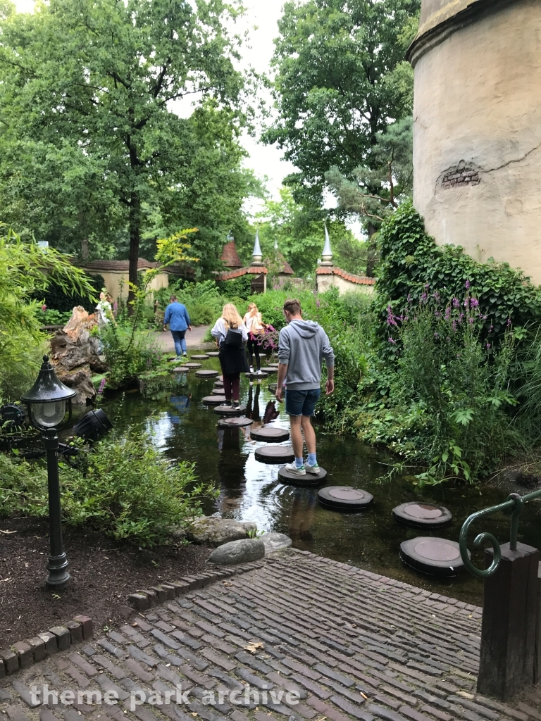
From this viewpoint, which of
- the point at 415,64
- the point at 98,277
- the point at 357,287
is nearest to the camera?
the point at 415,64

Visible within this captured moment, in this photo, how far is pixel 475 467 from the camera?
6426mm

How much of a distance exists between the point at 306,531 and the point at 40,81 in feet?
69.8

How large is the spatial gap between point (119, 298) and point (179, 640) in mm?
24441

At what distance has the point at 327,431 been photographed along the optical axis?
8.46 meters

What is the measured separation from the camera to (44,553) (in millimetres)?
3582

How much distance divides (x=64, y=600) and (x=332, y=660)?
1.56m

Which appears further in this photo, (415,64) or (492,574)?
(415,64)

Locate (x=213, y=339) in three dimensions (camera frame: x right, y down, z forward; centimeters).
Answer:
(-202, -77, 1883)

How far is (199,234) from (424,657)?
24490mm

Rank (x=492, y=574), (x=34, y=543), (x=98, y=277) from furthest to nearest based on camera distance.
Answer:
1. (x=98, y=277)
2. (x=34, y=543)
3. (x=492, y=574)

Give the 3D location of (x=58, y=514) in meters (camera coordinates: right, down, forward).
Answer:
(-1.28, 0.93, 3.18)

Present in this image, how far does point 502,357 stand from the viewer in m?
6.60

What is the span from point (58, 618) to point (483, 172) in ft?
25.9

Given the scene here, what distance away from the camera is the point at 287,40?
30469mm

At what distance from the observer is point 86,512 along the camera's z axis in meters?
3.81

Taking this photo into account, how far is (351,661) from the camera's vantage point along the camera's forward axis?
271cm

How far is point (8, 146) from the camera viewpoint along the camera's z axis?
21438mm

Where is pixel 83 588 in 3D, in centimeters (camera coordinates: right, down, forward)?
(-114, 139, 322)

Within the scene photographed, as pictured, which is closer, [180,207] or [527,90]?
[527,90]

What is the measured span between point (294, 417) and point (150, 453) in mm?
2235

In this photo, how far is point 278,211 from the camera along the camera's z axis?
47.8 meters

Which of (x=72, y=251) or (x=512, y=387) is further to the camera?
(x=72, y=251)
